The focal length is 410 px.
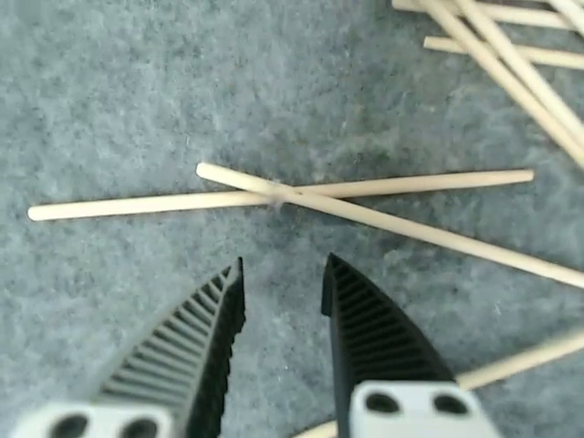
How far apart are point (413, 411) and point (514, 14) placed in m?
0.152

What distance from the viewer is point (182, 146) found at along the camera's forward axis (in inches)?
6.38

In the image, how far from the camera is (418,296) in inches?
6.32

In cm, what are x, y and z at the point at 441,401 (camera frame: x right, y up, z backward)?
(2.8, -3.3, -7.6)

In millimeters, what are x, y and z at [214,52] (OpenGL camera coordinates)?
(-30, 66, -161)

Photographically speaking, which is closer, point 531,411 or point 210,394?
point 210,394

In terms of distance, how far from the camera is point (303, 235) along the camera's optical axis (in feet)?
0.527

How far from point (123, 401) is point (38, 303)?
11.1cm

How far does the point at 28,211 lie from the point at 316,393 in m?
0.134

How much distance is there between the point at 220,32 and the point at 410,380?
141 millimetres

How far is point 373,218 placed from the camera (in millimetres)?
156

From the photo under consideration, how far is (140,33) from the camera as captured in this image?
16.1 centimetres

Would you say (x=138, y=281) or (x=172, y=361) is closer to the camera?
(x=172, y=361)

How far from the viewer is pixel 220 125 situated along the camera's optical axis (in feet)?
0.529

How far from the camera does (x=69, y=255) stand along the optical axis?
16.4 cm

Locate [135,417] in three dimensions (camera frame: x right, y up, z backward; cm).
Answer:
(-2.7, -3.4, -7.1)

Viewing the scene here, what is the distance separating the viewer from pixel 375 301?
108 mm

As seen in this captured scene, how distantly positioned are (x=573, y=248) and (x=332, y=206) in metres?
0.093

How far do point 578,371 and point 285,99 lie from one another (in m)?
0.156

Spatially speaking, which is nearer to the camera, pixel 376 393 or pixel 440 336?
pixel 376 393

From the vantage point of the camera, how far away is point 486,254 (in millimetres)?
157
